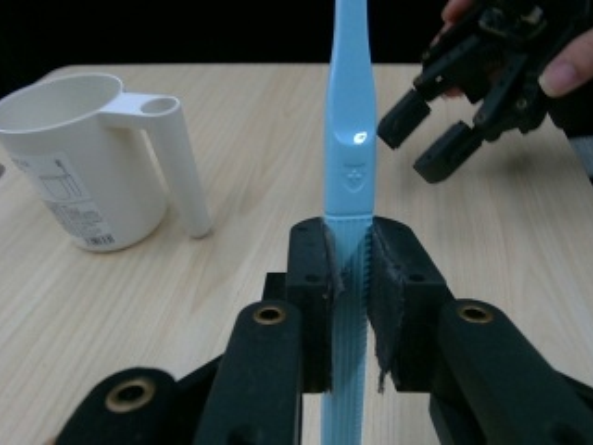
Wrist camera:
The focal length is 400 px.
<question>Could you estimate how far the toothbrush located at (349, 139) is from the camera?</question>
<answer>About 3.1 inches</answer>
<question>Is the camera closer to the surface at (47, 69) than to the mug located at (80, 156)?</question>
<answer>No</answer>
<question>Say whether the surface at (388, 414) sits closer to the lens than the surface at (427, 164) does.</question>
<answer>Yes</answer>
<question>Give the depth of the surface at (504, 32) relative to the camera.</question>
<answer>About 9.2 inches</answer>
<question>I'd like the distance from the camera to the surface at (119, 169).</question>
<answer>About 9.5 inches</answer>
<question>If I'm looking through this camera, how far away is the surface at (377, 76)?</question>
<answer>About 17.3 inches</answer>
